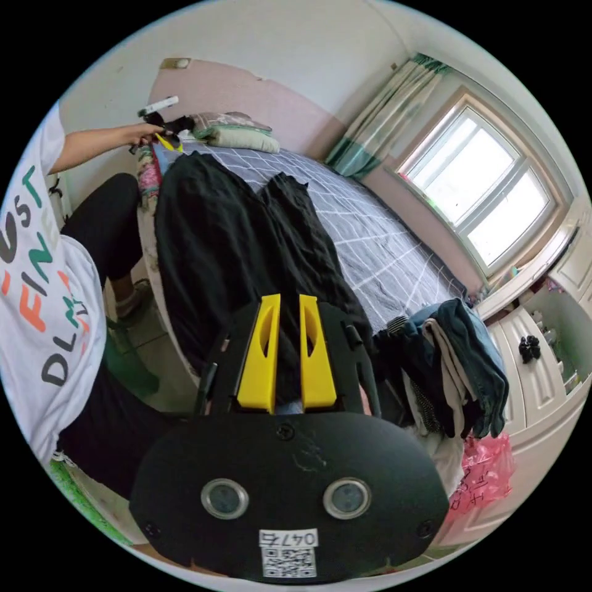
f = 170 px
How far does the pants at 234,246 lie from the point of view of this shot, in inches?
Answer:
About 13.1 in.
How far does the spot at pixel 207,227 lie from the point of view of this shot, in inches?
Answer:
About 12.9 in.
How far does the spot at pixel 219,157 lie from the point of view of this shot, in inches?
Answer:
About 24.0 in.
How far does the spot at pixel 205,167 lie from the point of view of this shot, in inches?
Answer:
About 18.3 in.
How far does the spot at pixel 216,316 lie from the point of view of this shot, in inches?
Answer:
About 10.1 in.
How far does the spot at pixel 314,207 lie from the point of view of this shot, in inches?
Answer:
About 27.7 in.
